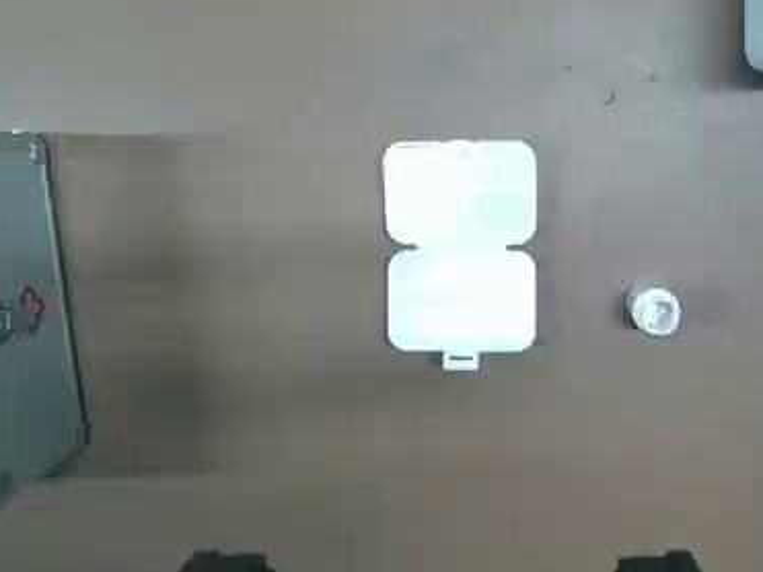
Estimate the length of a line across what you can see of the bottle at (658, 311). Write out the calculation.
Physical span ≈ 3.9 cm
Endpoints: (626, 311), (681, 311)
Span in pixels = 681 - 626 = 55 px
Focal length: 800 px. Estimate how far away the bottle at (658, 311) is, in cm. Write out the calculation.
Depth = focal length · physical span / span in pixels = 800 · 3.9 / 55 = 56.7 cm
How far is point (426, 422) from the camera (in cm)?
63.3
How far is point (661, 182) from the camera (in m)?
0.591
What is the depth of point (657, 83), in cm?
57.7
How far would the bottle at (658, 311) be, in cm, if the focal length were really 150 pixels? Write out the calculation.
Depth = focal length · physical span / span in pixels = 150 · 3.9 / 55 = 10.6 cm
